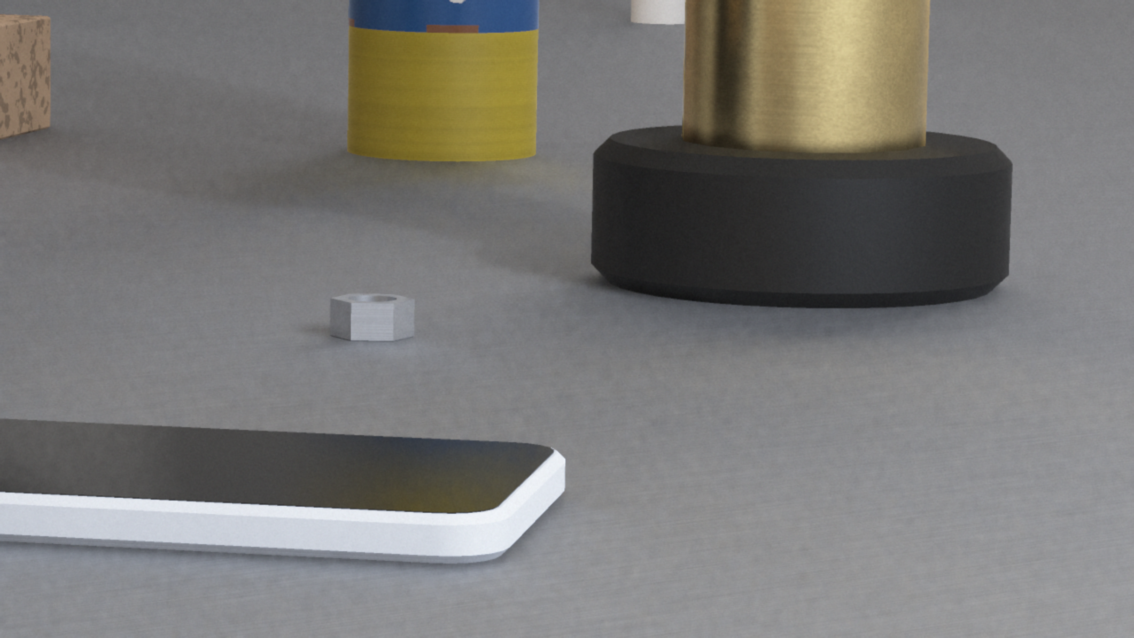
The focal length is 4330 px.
Give me the direct distance from the nut @ (372, 317) to point (133, 315). A rough figure will do.
66 mm
What distance is the nut @ (372, 317) from the camera at? A rough figure will do.
944 mm
Tell me the distance from the viewpoint to point (301, 356). A rough figure will do.
921 mm
Depth order question: does point (133, 315) come after point (429, 100) going away from the camera? (Y/N)
N
is point (368, 322) behind point (456, 584) depth-wise
(Y/N)
Y
Tell me how far it is between point (368, 322) and point (301, 356). A rough figure will do.
28 mm
Point (339, 98) is how far from the camera? A rough figure will do.
1572 mm
